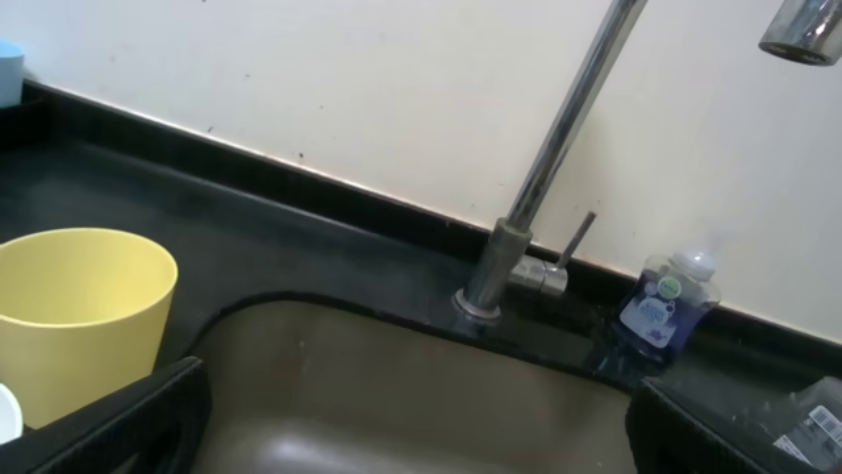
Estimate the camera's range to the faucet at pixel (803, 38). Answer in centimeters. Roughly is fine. I'd estimate 22 centimeters.
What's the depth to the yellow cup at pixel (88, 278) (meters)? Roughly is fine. About 0.24 meters from the camera.
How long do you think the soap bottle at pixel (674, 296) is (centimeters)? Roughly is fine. 12 centimeters or so.
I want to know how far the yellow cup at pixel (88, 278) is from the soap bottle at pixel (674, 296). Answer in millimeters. Estimated: 489 millimeters.
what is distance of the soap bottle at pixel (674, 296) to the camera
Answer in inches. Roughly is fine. Close to 17 inches.
